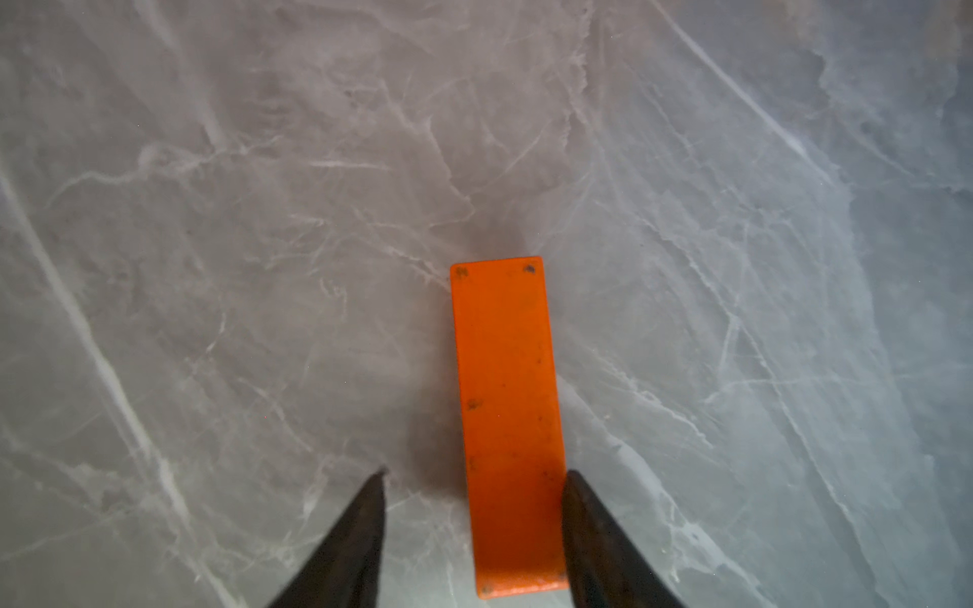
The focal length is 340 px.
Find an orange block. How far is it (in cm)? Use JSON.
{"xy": [504, 353], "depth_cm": 10.2}
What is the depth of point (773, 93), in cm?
12.6
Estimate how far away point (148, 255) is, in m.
0.117
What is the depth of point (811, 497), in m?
0.111
